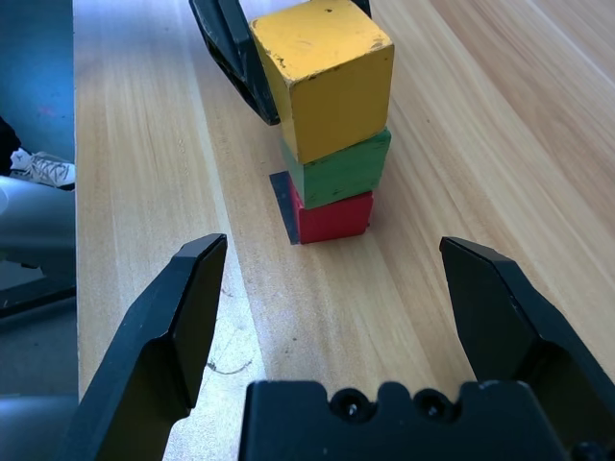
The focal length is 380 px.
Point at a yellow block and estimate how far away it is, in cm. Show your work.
Location: (325, 53)
Opposite edges: (272, 92), (392, 56)
Size in pixels = √((392 - 272)² + (92 - 56)²) = 125 px
Physical size ≈ 4.2 cm
Depth = focal length · physical size / size in pixels = 380 · 4.2 / 125 = 12.8 cm
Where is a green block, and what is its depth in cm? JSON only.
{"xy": [347, 173], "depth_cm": 17.0}
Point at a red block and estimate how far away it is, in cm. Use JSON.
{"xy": [344, 218], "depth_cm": 20.5}
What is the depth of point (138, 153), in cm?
25.6
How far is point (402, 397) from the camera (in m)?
0.060
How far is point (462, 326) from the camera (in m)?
0.112
